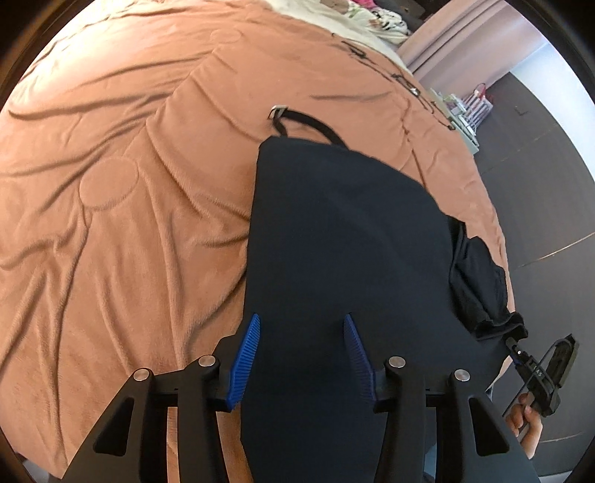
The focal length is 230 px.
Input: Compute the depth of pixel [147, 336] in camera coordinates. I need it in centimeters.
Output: 10.6 centimeters
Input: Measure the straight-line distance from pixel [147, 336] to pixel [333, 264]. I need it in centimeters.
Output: 12.1 centimeters
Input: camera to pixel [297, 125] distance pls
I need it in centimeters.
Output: 21.8 centimeters
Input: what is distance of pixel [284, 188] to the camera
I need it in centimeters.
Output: 14.5 centimeters
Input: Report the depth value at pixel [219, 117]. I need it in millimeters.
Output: 180 millimeters
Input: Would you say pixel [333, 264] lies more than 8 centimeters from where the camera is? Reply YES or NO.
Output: YES
